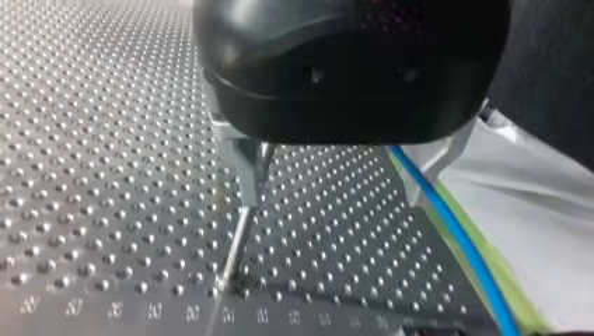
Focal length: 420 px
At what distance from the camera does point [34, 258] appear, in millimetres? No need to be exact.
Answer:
about 236 millimeters
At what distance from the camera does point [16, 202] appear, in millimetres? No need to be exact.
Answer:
about 266 millimeters
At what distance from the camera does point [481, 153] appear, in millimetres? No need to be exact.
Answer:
about 618 millimeters
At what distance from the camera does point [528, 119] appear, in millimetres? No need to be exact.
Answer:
about 770 millimeters
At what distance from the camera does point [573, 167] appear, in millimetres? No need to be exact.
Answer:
about 690 millimeters
